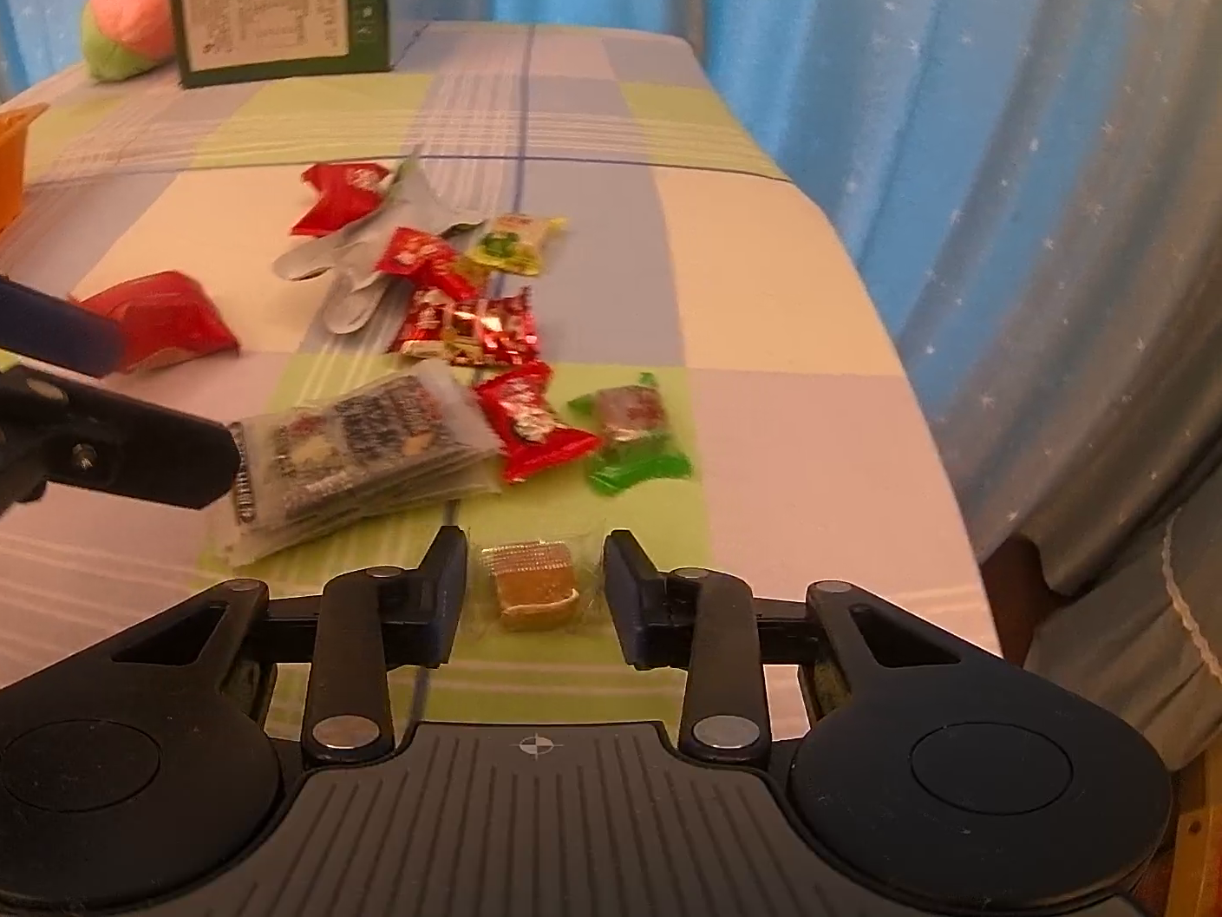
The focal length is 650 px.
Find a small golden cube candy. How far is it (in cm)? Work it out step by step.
Pixel: (533, 573)
Edges: (523, 542), (543, 630)
Apparent span = √((543 - 523)² + (630 - 542)²) = 90 px
Actual span ≈ 2.4 cm
Depth = focal length · actual span / apparent span = 650 · 2.4 / 90 = 17.3 cm
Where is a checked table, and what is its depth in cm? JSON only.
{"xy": [763, 276], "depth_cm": 28.8}
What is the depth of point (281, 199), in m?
0.325
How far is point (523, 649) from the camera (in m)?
0.159
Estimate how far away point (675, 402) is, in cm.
22.6
